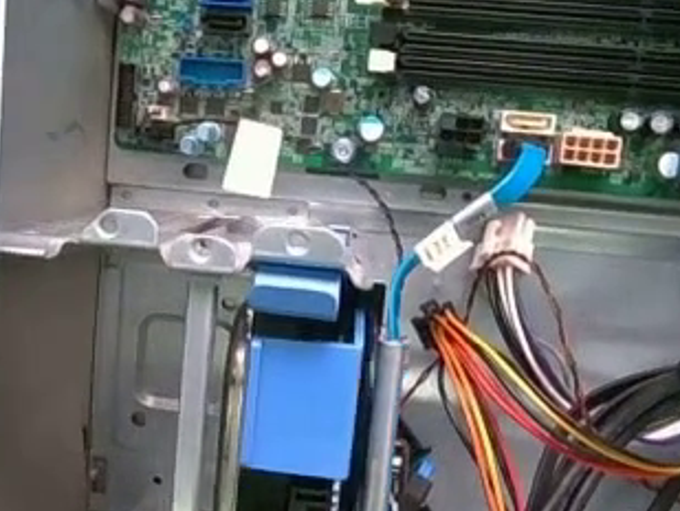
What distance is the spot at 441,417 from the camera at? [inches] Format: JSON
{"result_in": 13}
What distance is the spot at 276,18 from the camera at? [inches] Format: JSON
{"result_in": 12}
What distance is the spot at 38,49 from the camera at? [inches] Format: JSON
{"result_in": 9}
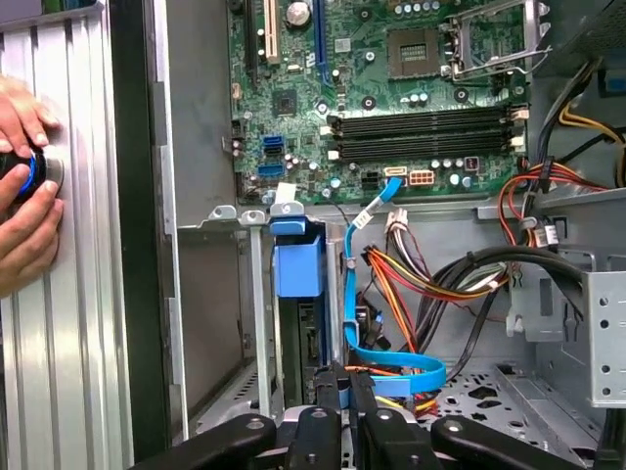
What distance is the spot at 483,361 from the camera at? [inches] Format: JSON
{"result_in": 13}
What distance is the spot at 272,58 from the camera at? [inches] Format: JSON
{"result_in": 13}
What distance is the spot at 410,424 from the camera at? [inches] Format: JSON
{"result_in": 4}
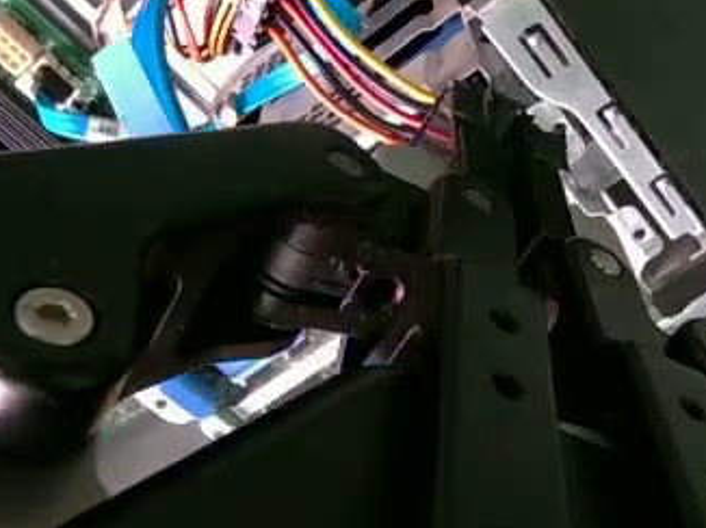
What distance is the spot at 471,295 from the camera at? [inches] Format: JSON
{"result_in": 4}
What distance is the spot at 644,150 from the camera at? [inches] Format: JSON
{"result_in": 7}
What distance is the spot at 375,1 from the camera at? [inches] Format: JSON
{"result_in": 10}
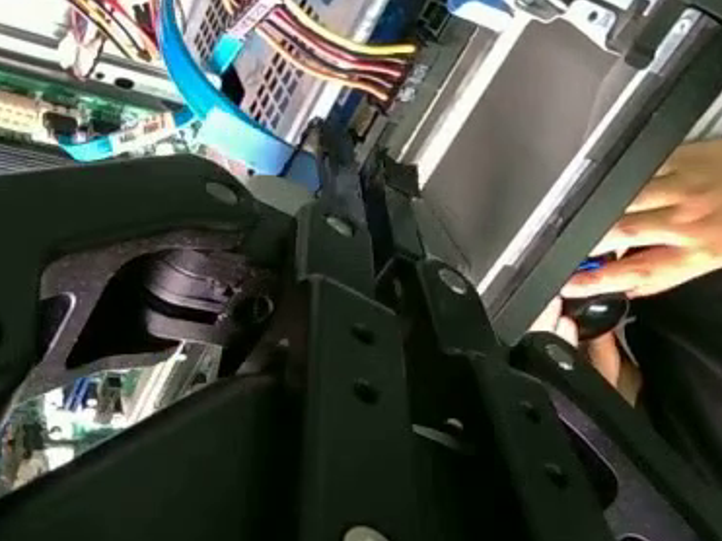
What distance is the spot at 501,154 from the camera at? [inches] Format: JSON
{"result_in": 12}
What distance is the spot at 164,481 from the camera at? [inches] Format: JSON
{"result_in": 3}
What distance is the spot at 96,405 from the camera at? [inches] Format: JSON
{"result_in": 18}
